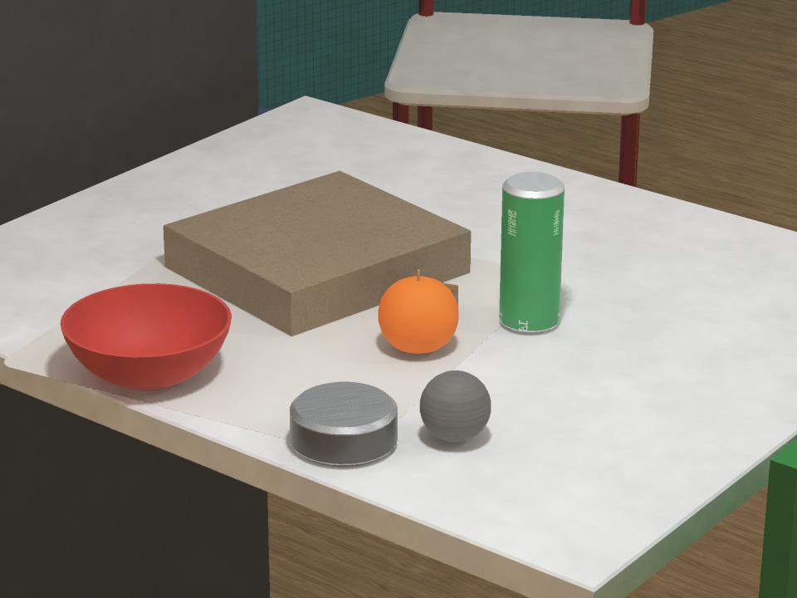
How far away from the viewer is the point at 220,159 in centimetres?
236.2

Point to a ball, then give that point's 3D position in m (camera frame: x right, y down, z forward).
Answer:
[455,406], at (0.044, 0.084, 1.784)

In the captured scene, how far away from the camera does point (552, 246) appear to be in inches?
77.21

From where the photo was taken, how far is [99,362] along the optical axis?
185.4 cm

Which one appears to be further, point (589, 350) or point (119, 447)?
point (119, 447)

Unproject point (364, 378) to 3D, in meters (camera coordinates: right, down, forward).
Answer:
(-0.028, 0.066, 1.918)

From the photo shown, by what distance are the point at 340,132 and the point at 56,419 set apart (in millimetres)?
435

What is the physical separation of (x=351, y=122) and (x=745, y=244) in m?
0.496

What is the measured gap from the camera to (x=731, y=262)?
213.6 centimetres

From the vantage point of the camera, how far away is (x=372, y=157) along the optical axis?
237.1cm

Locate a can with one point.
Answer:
(344, 423)

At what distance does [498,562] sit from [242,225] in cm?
54.5

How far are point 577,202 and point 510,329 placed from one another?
0.999ft

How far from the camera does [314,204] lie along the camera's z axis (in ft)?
7.036

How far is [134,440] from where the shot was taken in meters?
2.583

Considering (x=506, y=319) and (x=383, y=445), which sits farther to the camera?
(x=506, y=319)

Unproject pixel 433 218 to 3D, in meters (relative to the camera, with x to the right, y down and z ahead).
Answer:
(0.033, -0.074, 2.115)

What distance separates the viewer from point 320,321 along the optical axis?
6.577 feet

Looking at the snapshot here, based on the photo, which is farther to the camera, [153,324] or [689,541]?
[153,324]
